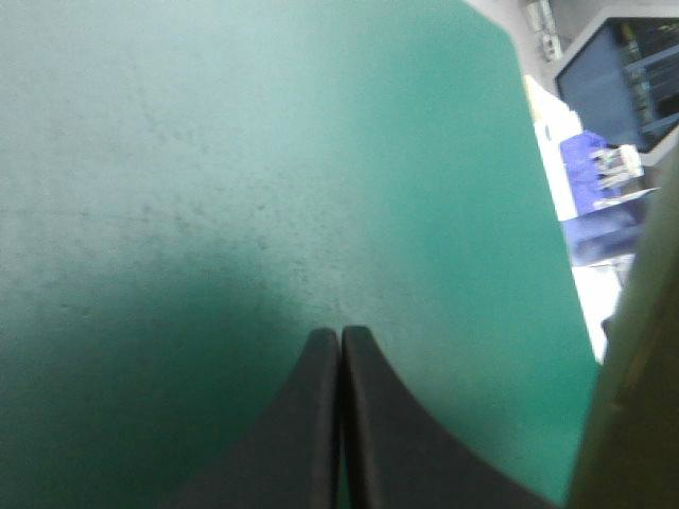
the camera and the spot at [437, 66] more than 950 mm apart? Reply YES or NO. NO
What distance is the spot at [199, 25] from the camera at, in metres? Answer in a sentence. The distance between the lens and the spot at [199, 25] is 0.365 m.
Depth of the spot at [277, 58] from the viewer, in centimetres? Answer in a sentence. From the viewpoint of this photo, the spot at [277, 58] is 41.9 cm away.
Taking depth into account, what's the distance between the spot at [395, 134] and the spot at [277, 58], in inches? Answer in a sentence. A straight line from the spot at [395, 134] to the spot at [277, 58] would be 6.1 in long.
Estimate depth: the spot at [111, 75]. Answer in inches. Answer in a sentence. Relative to the camera, the spot at [111, 75] sits at a depth of 11.8 in.
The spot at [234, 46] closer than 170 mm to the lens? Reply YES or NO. NO
